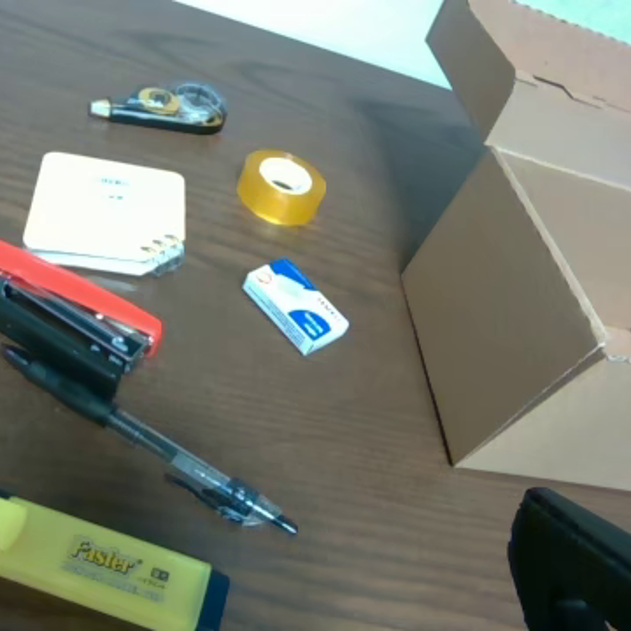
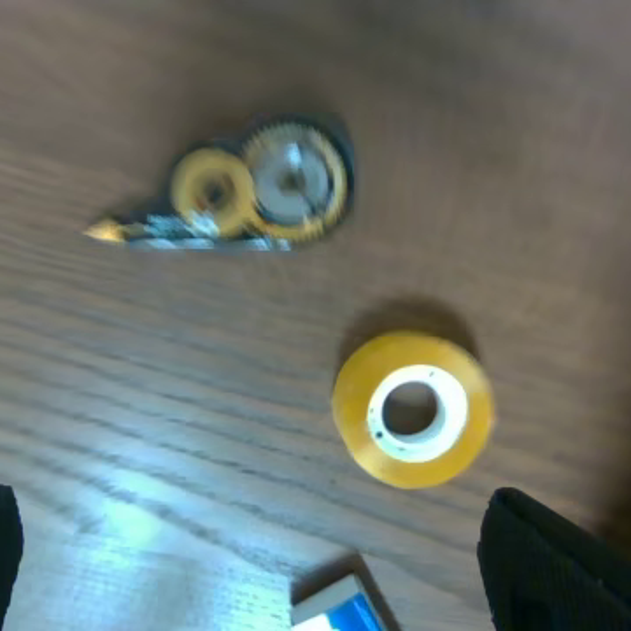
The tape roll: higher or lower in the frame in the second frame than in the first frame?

Lower.

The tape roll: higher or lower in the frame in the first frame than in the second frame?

Higher.

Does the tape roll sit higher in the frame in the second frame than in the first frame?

No.

